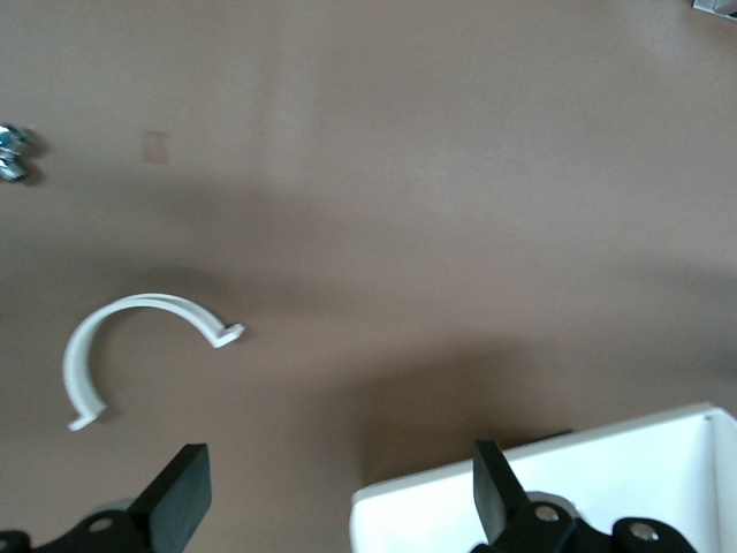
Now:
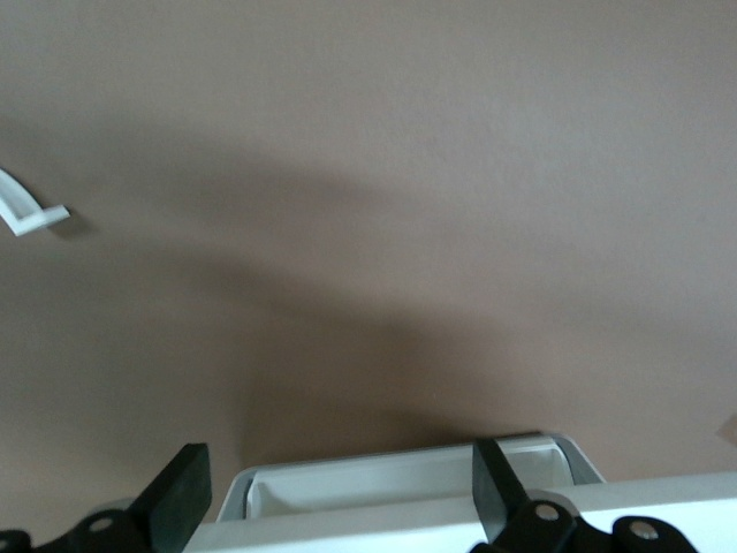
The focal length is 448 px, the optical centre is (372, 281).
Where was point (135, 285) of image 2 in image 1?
[287, 368]
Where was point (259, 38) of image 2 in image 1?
[362, 201]
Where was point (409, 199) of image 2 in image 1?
[466, 287]
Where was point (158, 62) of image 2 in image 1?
[298, 225]
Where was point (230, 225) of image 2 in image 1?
[350, 320]
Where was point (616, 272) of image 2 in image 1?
[607, 315]
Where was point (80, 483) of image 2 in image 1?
[251, 512]
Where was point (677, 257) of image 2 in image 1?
[646, 299]
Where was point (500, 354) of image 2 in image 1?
[536, 380]
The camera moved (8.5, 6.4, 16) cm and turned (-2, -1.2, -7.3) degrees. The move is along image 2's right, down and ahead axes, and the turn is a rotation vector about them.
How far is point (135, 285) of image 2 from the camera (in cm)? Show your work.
In image 1: (287, 368)
Lens distortion: small
Without the rotation = (287, 368) rotated by (2, 1.2, 7.3) degrees = (288, 341)
Disparity in x = 288 − 135 = 153 px
Pixels from centre = 288 − 372 = -84 px
Depth = (focal length × move right − pixels from centre × move ahead) ÷ disparity = (448 × 8.5 − (-84) × 16) ÷ 153 = (3808 − (-1344)) ÷ 153 = 5152 ÷ 153 = 33.7 cm
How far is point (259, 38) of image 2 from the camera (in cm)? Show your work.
In image 1: (362, 201)
Lens distortion: small
Without the rotation = (362, 201) rotated by (2, 1.2, 7.3) degrees = (383, 185)
Disparity in y = 185 − 38 = 147 px
Pixels from centre = 185 − 281 = -96 px
Depth = (focal length × move down − pixels from centre × move ahead) ÷ disparity = (448 × 6.4 − (-96) × 16) ÷ 147 = (2867.2 − (-1536)) ÷ 147 = 4403.2 ÷ 147 = 30.0 cm
